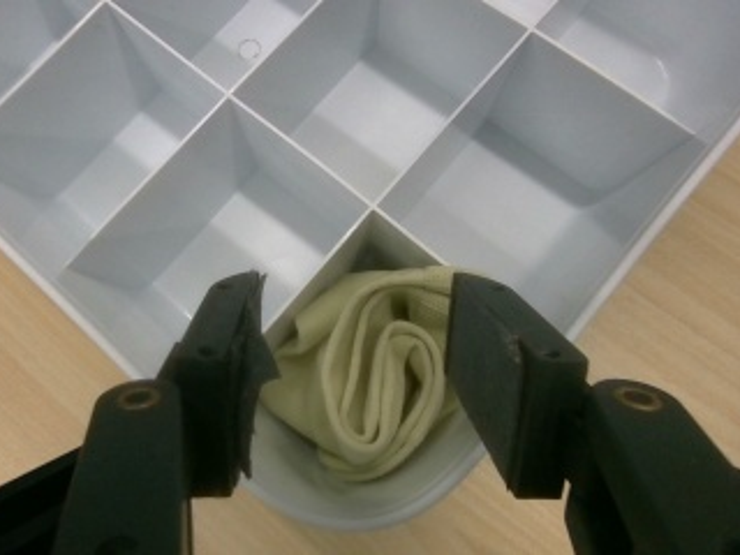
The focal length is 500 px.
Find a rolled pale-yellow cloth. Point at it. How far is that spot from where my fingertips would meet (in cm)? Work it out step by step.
Where the fingertips would meet: at (348, 306), depth ≈ 11.2 cm
Rolled pale-yellow cloth: at (375, 375), depth ≈ 14.1 cm
Forward = object depth − fingertip depth = 14.1 − 11.2 = 2.9 cm
Right of the fingertips ≈ 1.0 cm
Down from the fingertips ≈ 2.1 cm
Distance = √(forward² + right² + down²) = √(2.9² + 1.0² + 2.1²) = 3.7 cm
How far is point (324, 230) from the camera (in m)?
0.21
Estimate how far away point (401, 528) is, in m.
0.19
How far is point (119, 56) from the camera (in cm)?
19.8
